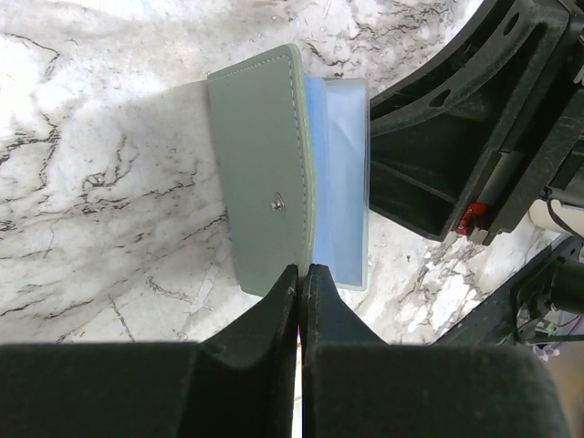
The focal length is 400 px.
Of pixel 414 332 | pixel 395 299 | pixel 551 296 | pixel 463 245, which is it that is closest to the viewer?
pixel 395 299

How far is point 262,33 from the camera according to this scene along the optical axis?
0.643ft

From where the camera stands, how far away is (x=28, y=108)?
14.8 cm

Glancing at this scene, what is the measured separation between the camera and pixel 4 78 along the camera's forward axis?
5.63 inches

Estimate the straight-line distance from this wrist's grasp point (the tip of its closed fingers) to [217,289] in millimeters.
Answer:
70

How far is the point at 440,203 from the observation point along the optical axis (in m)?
0.178

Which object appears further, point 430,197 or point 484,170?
point 430,197

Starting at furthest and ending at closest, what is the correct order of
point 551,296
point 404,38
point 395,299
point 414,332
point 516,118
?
point 551,296, point 414,332, point 395,299, point 404,38, point 516,118

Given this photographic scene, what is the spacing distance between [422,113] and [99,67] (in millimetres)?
127

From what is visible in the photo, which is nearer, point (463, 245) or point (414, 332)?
point (414, 332)

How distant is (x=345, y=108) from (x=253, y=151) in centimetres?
4.1

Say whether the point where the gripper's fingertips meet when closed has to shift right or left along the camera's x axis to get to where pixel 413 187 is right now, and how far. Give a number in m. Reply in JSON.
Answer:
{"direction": "right", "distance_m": 0.052}

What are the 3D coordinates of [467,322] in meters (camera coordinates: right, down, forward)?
(0.168, 0.099, 0.363)

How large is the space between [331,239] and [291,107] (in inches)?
2.24

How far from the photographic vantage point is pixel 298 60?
13.2cm

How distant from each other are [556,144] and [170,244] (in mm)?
163

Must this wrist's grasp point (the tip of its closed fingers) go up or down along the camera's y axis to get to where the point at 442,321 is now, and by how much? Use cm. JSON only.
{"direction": "down", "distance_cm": 7.0}

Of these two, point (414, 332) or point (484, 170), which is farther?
point (414, 332)

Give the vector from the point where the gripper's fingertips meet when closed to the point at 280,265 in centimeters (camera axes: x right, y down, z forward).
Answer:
(-1.0, 0.0, 2.4)

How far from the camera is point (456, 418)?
0.095ft

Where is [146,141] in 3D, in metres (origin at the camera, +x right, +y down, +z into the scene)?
(-0.061, -0.033, 0.173)

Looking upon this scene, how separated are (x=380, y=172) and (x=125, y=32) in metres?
0.121

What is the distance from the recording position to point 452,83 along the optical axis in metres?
0.148

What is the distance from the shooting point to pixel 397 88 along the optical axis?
7.23 inches

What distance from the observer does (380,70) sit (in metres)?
0.246

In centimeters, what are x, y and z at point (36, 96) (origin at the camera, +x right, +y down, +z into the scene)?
(-9.1, -4.4, 14.9)
